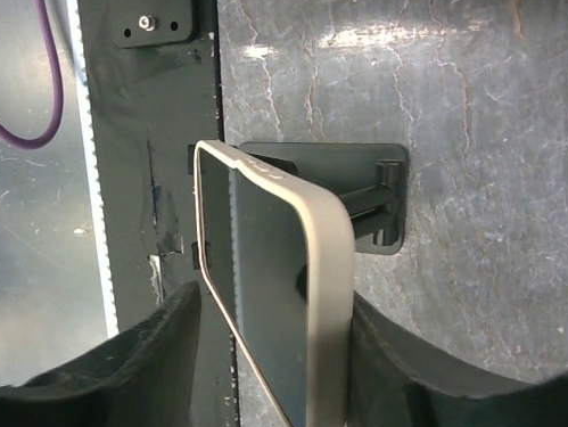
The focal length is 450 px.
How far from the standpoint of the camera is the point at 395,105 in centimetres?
27.4

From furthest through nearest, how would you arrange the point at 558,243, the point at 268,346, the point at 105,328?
the point at 105,328
the point at 558,243
the point at 268,346

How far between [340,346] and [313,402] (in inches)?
0.68

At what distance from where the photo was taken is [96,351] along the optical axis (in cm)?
9.0

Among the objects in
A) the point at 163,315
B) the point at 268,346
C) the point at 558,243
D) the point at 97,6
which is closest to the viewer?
the point at 163,315

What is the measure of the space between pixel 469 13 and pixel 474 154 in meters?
0.078

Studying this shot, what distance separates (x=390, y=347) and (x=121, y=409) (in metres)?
0.053

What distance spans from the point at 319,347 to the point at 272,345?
3.4 centimetres

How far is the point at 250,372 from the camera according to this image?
0.351 metres

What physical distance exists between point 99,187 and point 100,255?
0.060 metres

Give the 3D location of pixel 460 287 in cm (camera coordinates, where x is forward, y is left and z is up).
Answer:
(28.0, -11.1, -4.7)

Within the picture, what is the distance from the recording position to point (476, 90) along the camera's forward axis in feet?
0.843

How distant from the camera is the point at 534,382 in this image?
275 mm

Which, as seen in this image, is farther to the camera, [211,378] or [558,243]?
[211,378]

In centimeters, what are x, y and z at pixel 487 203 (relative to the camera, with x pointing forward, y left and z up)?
(26.5, -12.0, 0.6)

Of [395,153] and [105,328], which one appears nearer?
[395,153]

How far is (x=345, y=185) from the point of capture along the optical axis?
0.935 ft

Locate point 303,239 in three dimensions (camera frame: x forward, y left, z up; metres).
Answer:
(0.111, -0.005, -0.007)

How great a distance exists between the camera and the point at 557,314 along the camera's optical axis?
26.2cm

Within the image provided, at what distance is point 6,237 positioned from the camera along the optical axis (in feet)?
1.382

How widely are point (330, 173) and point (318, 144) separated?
21 mm

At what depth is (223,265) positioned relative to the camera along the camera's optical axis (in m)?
0.201
